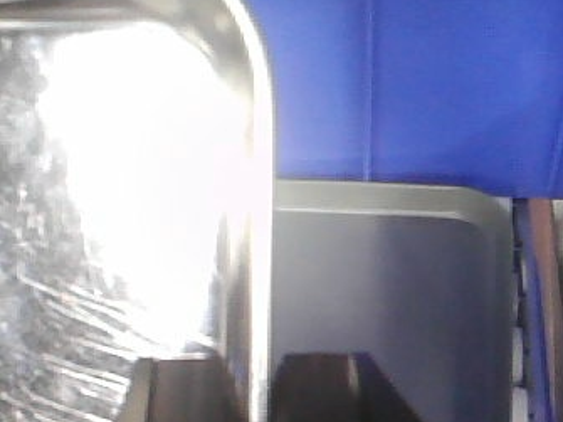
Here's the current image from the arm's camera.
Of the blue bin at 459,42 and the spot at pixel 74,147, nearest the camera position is the spot at pixel 74,147.
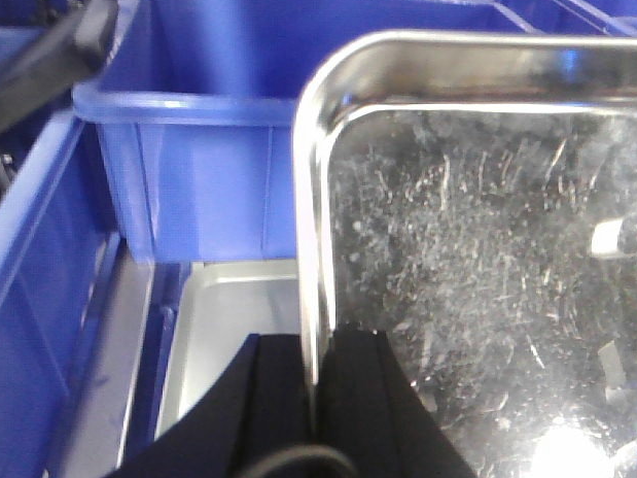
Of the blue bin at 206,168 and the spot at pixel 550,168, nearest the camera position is the spot at pixel 550,168.
